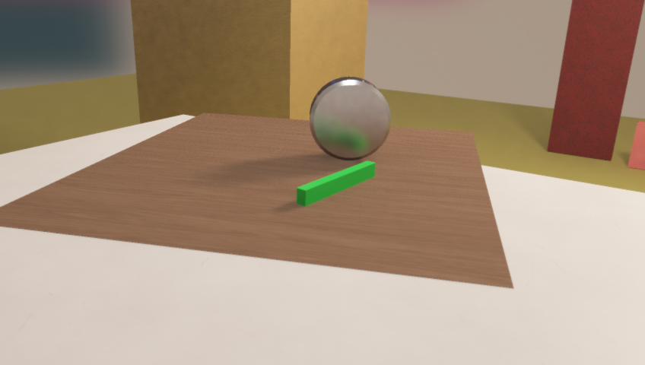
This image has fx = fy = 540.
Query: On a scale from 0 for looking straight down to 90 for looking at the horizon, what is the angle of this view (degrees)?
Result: 71
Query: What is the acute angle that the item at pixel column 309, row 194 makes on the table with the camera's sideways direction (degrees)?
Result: 53
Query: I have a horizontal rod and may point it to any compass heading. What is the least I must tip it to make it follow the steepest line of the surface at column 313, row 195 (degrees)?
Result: 90
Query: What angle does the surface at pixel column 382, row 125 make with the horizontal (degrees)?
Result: 90
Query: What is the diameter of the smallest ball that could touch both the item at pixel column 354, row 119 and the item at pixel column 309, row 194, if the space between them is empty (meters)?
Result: 0.04
